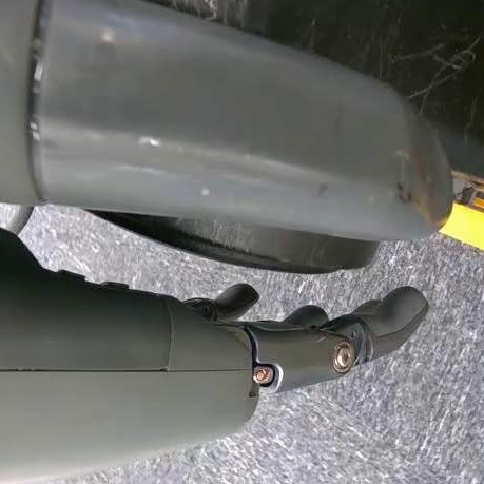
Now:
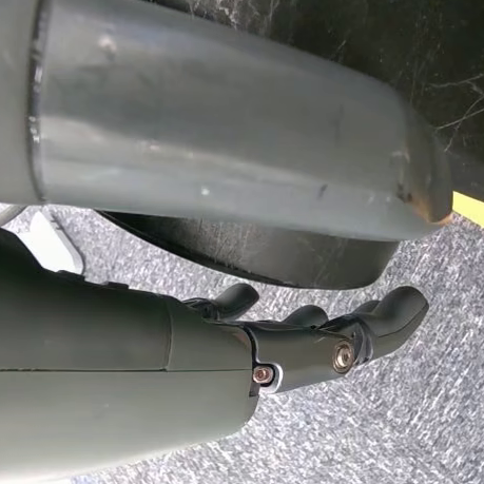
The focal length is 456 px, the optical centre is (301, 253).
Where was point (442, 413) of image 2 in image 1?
[450, 434]
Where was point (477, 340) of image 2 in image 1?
[474, 354]
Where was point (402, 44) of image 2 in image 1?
[366, 20]
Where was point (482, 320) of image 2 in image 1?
[476, 333]
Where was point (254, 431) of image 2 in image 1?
[261, 480]
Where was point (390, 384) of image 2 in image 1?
[394, 411]
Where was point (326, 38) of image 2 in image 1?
[297, 18]
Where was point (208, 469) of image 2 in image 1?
out of view
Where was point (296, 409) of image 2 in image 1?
[302, 451]
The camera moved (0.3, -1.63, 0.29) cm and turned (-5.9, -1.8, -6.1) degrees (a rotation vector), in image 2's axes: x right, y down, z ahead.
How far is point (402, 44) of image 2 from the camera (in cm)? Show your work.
Match in image 1: (366, 20)
Lens distortion: small
Corrected for the turn = (366, 20) rotated by (5.9, 1.8, 6.1) degrees = (414, -35)
Shift in y = -35 - 44 = -79 px
Pixels from centre = -35 - 253 = -288 px
Depth = (focal length * move down - pixels from centre * move ahead) / shift = (456 * (-1.63) - (-288) * 0.29) / (-79) = (-743.28 - (-83.52)) / (-79) = -659.76 / (-79) = 8.4 cm
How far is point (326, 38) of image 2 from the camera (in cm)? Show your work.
Match in image 1: (297, 18)
Lens distortion: small
Corrected for the turn = (297, 18) rotated by (5.9, 1.8, 6.1) degrees = (341, -43)
Shift in y = -43 - 38 = -81 px
Pixels from centre = -43 - 253 = -296 px
Depth = (focal length * move down - pixels from centre * move ahead) / shift = (456 * (-1.63) - (-296) * 0.29) / (-81) = (-743.28 - (-85.84)) / (-81) = -657.44 / (-81) = 8.1 cm
